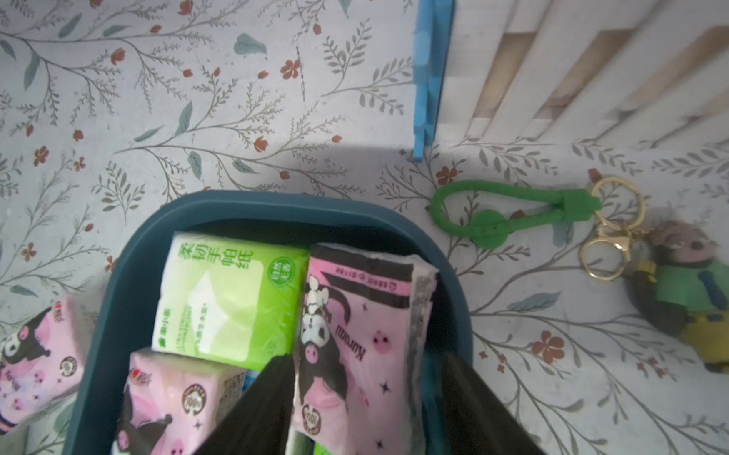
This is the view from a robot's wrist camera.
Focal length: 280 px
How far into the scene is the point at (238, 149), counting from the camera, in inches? 8.3 inches
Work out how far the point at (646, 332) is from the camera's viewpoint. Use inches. 5.8 inches
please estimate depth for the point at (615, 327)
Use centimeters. 15.1 centimeters
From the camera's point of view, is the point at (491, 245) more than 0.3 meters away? no
